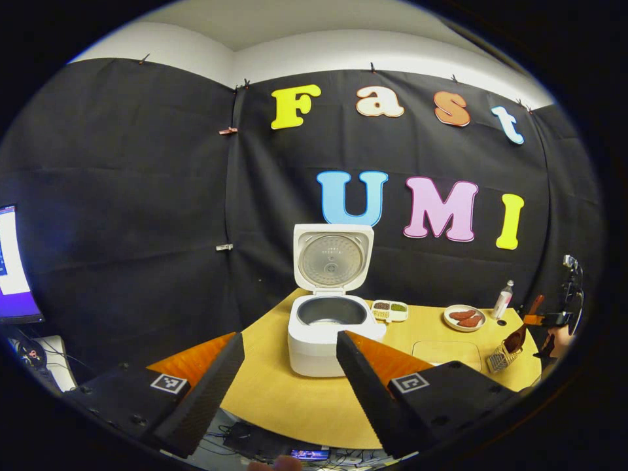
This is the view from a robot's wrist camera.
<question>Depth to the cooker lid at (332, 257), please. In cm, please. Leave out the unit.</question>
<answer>64.7</answer>
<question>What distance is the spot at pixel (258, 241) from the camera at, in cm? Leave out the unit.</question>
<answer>112.1</answer>
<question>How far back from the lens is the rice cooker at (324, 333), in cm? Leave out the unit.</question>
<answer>42.2</answer>
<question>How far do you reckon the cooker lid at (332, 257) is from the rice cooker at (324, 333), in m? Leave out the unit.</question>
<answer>0.285</answer>
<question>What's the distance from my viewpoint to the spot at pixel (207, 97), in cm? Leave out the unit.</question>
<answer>81.0</answer>
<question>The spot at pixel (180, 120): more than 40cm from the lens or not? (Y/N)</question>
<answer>Y</answer>
